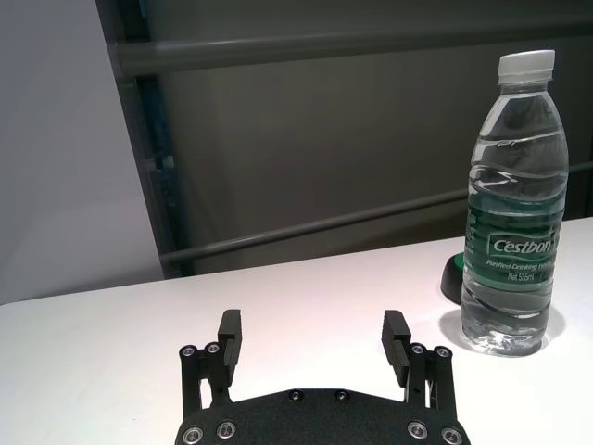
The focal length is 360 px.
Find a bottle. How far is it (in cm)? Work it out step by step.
Position in the image: (514, 223)
Endpoints: (488, 352), (537, 51)
Size in pixels = √((537 − 488)² + (352 − 51)²) = 305 px
True size ≈ 22.9 cm
Distance = focal length × true size ÷ size in pixels = 360 × 22.9 ÷ 305 = 27.0 cm
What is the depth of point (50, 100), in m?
0.420
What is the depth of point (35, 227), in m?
0.457
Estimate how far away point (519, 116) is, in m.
0.243
